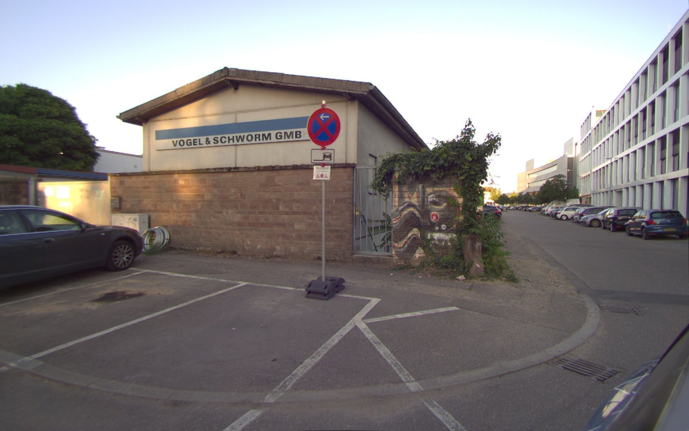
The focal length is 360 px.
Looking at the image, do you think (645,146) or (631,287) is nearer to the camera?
(631,287)

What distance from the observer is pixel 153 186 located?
10.5m

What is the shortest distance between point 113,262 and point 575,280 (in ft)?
32.2

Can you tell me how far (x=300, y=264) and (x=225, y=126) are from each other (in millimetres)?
4564

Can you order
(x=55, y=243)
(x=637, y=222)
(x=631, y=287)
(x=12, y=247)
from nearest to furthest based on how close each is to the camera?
(x=12, y=247) < (x=55, y=243) < (x=631, y=287) < (x=637, y=222)

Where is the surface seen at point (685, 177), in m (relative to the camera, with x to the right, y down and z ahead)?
(23.64, -2.19, 24.34)

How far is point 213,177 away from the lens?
31.9 ft

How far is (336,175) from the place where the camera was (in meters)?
8.36

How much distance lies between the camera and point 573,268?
9176mm

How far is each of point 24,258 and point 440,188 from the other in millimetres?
7540

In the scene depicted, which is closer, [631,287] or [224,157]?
[631,287]

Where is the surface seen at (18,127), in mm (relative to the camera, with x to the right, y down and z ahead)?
(-14506, -3641, 16100)

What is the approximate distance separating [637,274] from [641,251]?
4.79 meters

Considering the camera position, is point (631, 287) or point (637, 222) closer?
point (631, 287)

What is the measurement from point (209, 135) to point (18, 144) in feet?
41.8

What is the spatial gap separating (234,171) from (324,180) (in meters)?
2.63

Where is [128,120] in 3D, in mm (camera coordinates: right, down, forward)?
(-6530, -2697, 11005)

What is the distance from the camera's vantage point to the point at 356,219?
8361 millimetres

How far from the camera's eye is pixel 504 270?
7.00m

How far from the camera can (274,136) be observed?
9346 mm

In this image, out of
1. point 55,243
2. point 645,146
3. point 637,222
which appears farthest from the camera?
point 645,146

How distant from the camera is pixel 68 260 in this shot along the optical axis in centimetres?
650

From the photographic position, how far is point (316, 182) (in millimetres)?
8536
